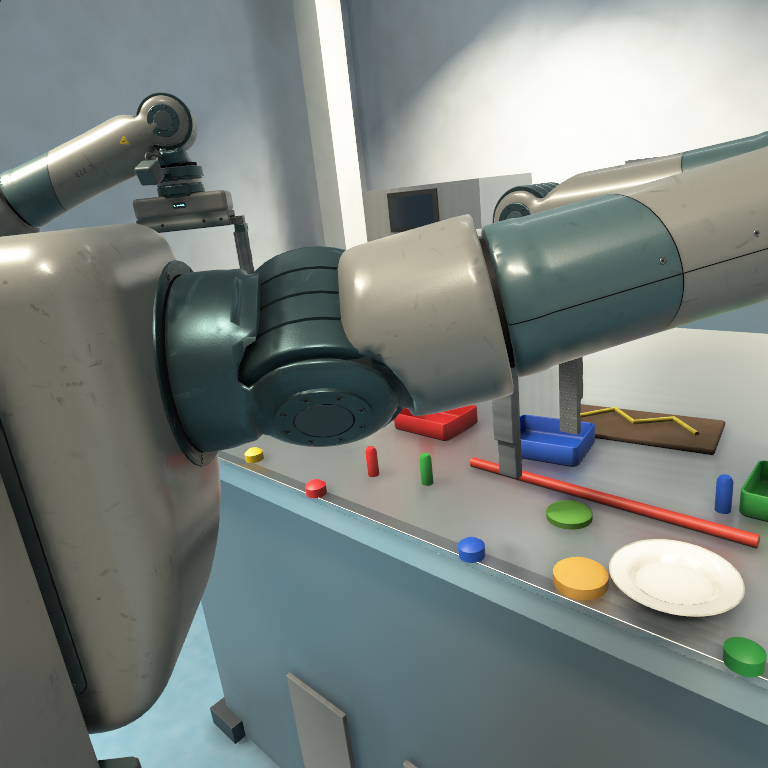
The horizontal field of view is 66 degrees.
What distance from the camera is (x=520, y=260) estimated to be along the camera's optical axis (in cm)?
32.9

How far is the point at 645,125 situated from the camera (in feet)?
11.913

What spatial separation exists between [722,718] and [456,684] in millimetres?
350

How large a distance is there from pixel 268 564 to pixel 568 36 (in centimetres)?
399.2

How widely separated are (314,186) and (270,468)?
441.0 cm

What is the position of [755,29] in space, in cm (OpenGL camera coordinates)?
(199.1, 190.0, -313.5)

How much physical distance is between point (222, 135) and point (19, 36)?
130.3 centimetres

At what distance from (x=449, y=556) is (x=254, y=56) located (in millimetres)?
4636

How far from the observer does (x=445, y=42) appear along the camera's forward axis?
4.376 metres

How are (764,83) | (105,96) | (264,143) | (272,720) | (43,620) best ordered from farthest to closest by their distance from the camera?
(264,143), (105,96), (764,83), (272,720), (43,620)

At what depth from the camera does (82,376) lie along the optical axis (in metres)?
0.280

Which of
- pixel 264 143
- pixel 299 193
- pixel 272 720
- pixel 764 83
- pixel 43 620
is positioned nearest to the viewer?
pixel 43 620

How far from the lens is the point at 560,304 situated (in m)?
0.329

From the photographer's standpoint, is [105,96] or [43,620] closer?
[43,620]

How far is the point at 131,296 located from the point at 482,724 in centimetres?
74.3

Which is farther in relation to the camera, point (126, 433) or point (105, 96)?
point (105, 96)

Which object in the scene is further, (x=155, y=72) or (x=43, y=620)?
(x=155, y=72)

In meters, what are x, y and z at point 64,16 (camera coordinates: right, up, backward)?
(-1.856, 2.135, -3.399)

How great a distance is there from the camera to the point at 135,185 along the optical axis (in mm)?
3822

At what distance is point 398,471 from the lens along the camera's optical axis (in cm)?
81.7

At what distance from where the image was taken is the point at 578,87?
3832mm

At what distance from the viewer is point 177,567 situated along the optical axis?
0.337 m

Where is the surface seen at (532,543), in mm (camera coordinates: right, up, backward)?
(158, -170, -623)
